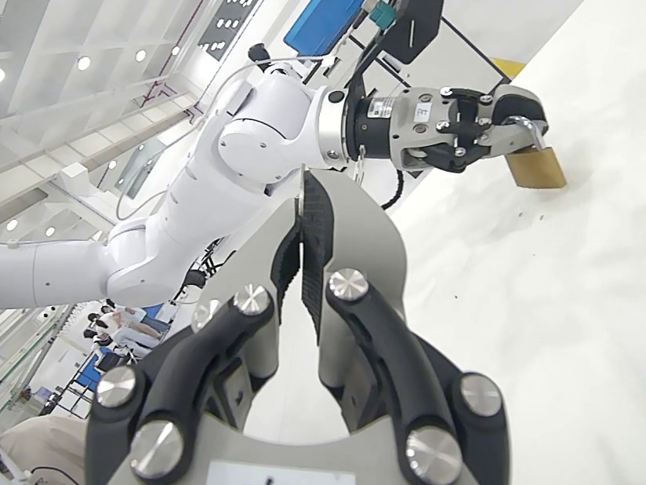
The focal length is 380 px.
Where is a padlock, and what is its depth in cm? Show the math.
Pixel: (538, 169)
Endpoints: (508, 166), (548, 146)
Apparent size = sqrt((548 - 508)^2 + (166 - 146)^2) = 45 px
Real size: about 3.3 cm
Depth = focal length * real size / apparent size = 380 * 3.3 / 45 = 27.9 cm
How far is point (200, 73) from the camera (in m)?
6.000
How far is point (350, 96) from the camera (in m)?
0.327
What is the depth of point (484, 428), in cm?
6.7
